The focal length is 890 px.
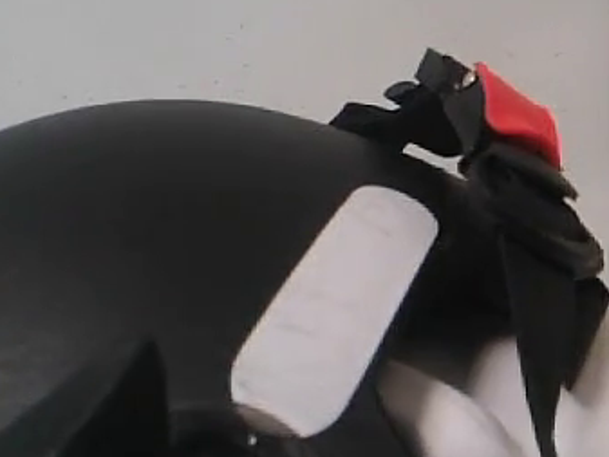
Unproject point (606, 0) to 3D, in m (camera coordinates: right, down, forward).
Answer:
(0.221, -0.167, 0.625)

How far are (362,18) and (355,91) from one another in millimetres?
56

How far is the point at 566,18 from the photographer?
630mm

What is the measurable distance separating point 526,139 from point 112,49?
43.4 cm

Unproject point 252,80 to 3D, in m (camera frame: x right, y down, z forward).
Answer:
(-0.036, -0.100, 0.605)

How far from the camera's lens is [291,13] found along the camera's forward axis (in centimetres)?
57.9

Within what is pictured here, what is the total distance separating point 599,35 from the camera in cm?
64.5

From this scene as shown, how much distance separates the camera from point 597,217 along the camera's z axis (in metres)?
0.767

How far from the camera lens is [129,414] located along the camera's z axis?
11.0cm

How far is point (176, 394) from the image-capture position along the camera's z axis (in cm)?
13.2

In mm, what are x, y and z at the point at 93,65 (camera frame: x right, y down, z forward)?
(-132, -103, 575)

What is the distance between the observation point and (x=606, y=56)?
65.8 centimetres

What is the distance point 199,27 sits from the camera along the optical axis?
57.2cm

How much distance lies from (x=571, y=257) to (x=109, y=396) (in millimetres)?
100

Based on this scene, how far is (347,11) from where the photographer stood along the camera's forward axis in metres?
0.587
